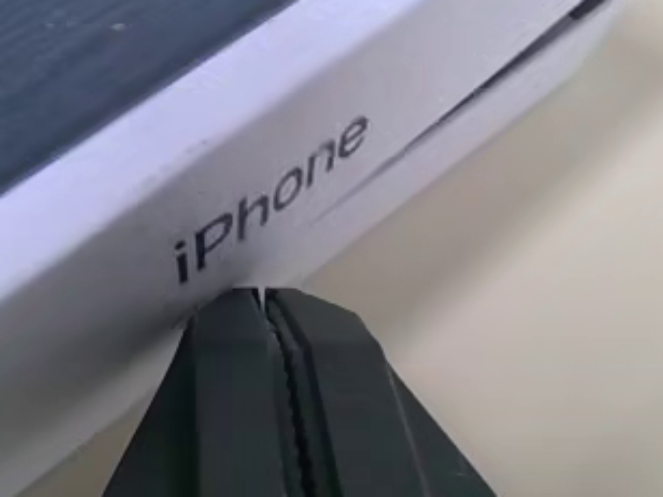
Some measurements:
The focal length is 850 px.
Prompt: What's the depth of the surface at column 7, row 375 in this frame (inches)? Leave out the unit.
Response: 3.0

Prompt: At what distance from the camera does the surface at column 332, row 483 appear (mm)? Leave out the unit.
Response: 64

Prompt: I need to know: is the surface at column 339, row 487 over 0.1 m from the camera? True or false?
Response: false

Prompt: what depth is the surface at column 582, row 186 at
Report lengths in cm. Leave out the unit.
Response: 15.1

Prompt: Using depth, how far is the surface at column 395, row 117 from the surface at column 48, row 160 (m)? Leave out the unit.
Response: 0.049

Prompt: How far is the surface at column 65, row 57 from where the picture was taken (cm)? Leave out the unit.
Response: 8.1

